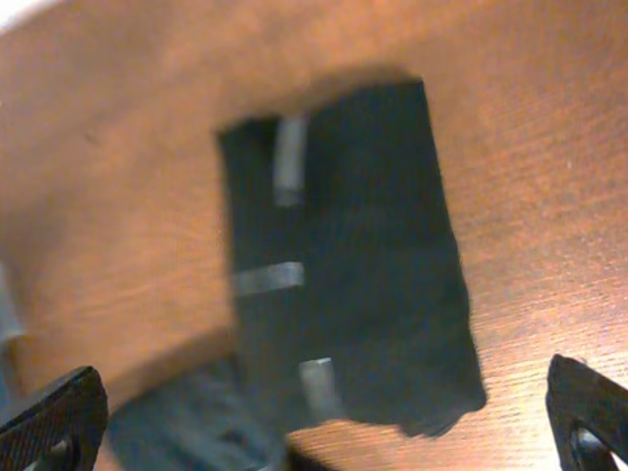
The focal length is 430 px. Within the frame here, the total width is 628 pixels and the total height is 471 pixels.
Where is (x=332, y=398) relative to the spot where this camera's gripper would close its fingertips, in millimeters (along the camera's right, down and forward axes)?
(11, 47, 117)

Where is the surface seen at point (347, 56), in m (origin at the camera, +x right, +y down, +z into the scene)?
(0.021, -0.112, 0.265)

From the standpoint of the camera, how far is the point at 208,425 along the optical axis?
0.246m

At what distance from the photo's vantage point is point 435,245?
20.9 cm

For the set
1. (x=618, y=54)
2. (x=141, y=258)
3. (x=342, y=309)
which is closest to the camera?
(x=342, y=309)

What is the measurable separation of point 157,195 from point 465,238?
206 mm

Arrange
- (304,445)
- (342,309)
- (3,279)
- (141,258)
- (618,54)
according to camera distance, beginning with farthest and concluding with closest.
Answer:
(3,279) > (141,258) > (304,445) > (618,54) > (342,309)

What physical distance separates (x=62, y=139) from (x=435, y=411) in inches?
12.38

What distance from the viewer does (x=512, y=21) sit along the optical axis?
242 millimetres

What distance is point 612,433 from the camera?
0.210ft

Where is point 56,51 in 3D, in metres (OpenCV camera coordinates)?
(-0.196, -0.140, 0.317)

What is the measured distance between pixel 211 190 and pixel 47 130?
0.147m

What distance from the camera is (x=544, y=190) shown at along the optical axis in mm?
238

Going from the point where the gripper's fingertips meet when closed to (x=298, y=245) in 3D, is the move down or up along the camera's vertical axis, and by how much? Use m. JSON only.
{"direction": "up", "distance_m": 0.030}

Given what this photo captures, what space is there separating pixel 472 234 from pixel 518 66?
0.099m

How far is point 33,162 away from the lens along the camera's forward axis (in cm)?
32.2

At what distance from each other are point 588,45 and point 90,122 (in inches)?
12.81

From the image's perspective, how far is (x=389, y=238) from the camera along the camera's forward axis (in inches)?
8.18

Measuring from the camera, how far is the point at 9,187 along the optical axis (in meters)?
0.327

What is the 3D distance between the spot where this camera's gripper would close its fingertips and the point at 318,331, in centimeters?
11.7

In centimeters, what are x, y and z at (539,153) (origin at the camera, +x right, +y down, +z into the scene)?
(12.6, -4.6, 23.9)

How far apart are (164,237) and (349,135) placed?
15.4cm

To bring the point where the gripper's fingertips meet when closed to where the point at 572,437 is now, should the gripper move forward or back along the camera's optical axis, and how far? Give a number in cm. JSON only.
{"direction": "back", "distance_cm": 2.1}

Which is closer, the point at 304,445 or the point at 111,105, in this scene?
the point at 304,445

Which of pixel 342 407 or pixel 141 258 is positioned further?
pixel 141 258

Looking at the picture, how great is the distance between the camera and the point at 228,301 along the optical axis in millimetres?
283

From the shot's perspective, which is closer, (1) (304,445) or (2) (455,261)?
(2) (455,261)
